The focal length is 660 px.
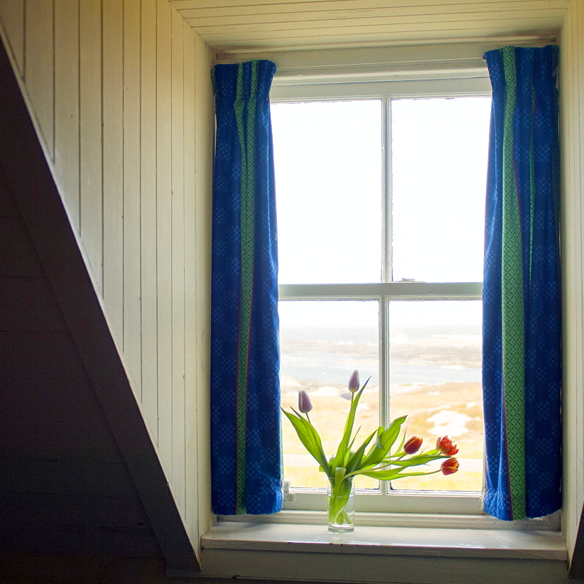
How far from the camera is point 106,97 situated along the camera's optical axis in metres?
1.38

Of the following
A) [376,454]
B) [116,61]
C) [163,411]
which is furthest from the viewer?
[376,454]

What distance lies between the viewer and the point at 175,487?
70.6 inches

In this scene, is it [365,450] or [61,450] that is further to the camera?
[365,450]

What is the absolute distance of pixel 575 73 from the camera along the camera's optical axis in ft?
5.85

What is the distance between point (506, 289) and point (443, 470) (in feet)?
1.90

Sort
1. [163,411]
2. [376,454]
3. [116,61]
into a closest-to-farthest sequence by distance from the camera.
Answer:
[116,61] < [163,411] < [376,454]

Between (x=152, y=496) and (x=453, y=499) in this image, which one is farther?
(x=453, y=499)

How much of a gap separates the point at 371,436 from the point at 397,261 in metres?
0.57

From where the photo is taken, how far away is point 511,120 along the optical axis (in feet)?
6.50

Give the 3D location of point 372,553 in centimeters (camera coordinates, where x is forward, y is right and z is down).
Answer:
(197, 24, 77)

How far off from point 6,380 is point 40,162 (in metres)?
0.64

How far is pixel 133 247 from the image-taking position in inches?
59.5

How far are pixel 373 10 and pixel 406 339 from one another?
1.01 meters

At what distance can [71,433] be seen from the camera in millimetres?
1649

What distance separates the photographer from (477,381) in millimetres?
2148

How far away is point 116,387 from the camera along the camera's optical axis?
147 centimetres

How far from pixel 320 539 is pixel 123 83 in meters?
1.41

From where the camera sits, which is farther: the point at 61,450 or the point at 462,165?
the point at 462,165

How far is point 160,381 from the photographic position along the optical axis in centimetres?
168

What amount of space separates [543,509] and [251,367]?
3.19ft

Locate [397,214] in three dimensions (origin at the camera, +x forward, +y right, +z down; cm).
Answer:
(219, 35, -26)

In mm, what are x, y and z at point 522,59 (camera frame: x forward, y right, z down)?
(1986, 698, -704)
